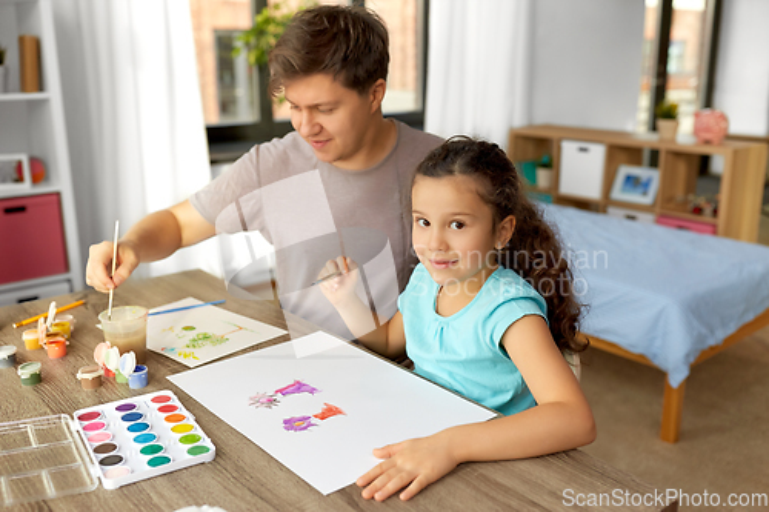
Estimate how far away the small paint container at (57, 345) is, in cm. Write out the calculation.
Endpoints: (56, 335), (56, 358)
Physical size: about 3.9 cm
Size in pixels = 358 - 335 = 23 px
Focal length: about 680 px
Depth = focal length * physical size / size in pixels = 680 * 3.9 / 23 = 115.3 cm
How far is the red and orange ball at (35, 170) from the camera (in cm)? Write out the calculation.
Endpoints: (15, 170), (46, 170)
Physical size: about 10.9 cm
Size in pixels = 46 - 15 = 31 px
Depth = focal length * physical size / size in pixels = 680 * 10.9 / 31 = 239.1 cm
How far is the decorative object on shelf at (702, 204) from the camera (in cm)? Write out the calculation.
Endpoints: (688, 205), (717, 205)
Physical size: about 15.2 cm
Size in pixels = 717 - 688 = 29 px
Depth = focal length * physical size / size in pixels = 680 * 15.2 / 29 = 356.4 cm
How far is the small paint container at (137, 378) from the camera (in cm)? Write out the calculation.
Endpoints: (137, 364), (137, 389)
Physical size: about 3.7 cm
Size in pixels = 389 - 364 = 25 px
Depth = focal length * physical size / size in pixels = 680 * 3.7 / 25 = 100.6 cm
